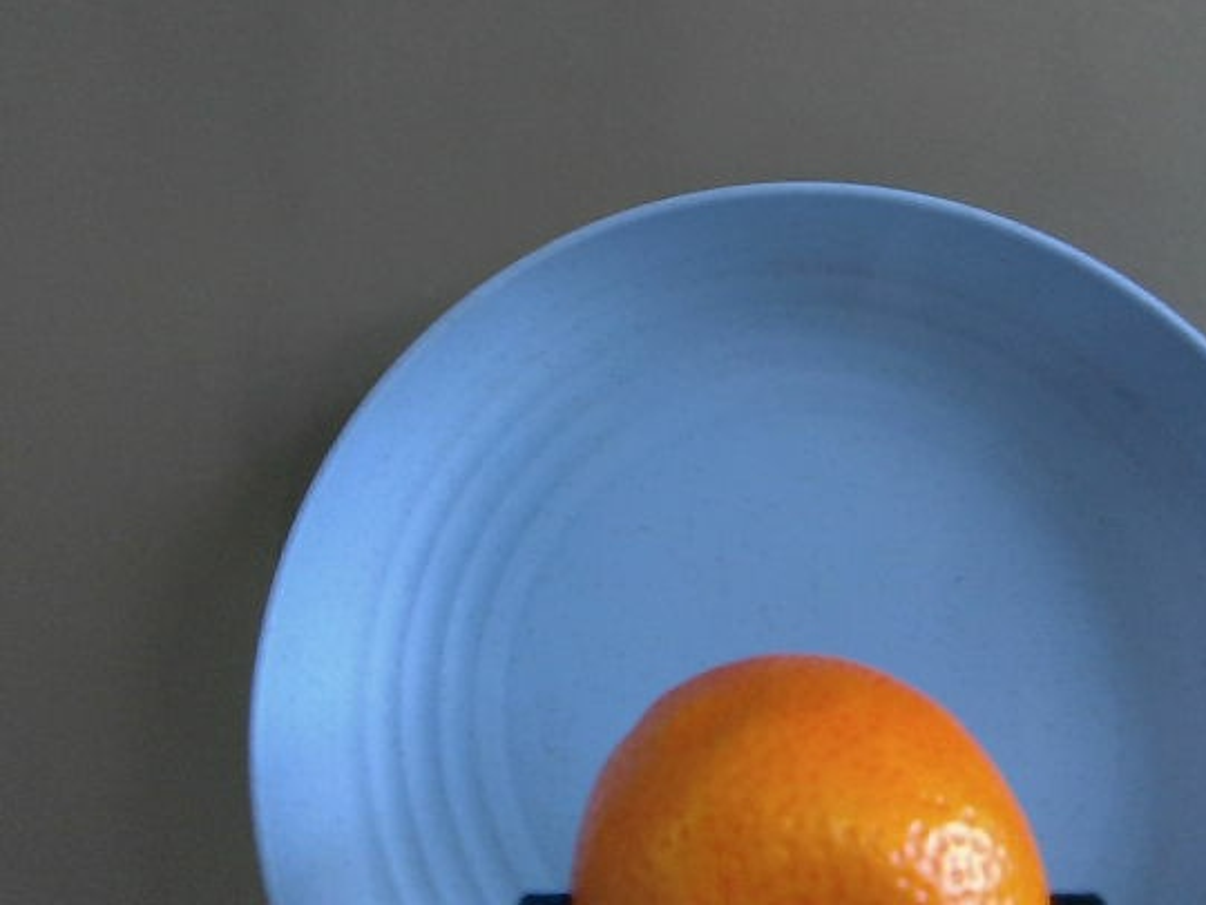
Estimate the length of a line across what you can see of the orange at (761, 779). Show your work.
Physical span ~ 5.2 cm
Edges: (599, 779), (1003, 779)
Apparent span = 1003 - 599 = 404 px
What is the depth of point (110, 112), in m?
0.27
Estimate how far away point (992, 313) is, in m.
0.22
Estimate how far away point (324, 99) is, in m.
0.26
